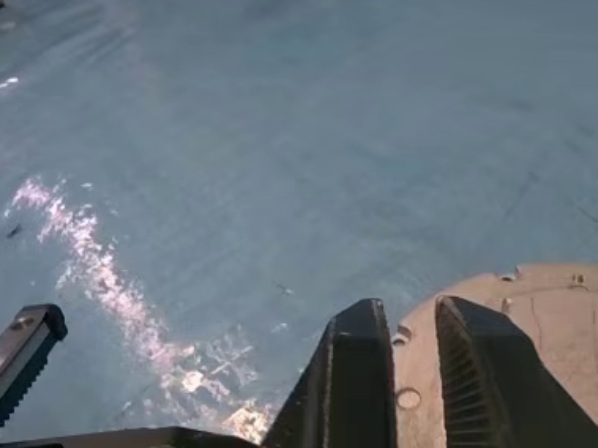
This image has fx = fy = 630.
Input: What depth does the camera see the surface at <65, 108> at? Tell me briefly.
Output: About 43.9 cm from the camera.
Input: For the log: distance between the surface at <196, 253> and the surface at <65, 108>? Tell me briefly.
Output: Roughly 22.4 cm in a straight line.
Input: What's the camera's distance to the surface at <196, 253>? Answer in a sentence.
Output: That's 27.0 cm.
Input: What distance is the surface at <508, 243> from the camera at? Tell me briefly.
Output: 22.9 cm.
Input: Next, the distance between the surface at <508, 243> and the surface at <450, 273>. Tell me briefly.
Output: ~2.6 cm
Input: Estimate how far from the lens the surface at <311, 380> is. Tell me briefly.
Output: About 7.5 cm from the camera.
Input: Now find how far the surface at <548, 237> is from the surface at <311, 380>. Tell me briefly.
Output: Somewhere around 17.8 cm.
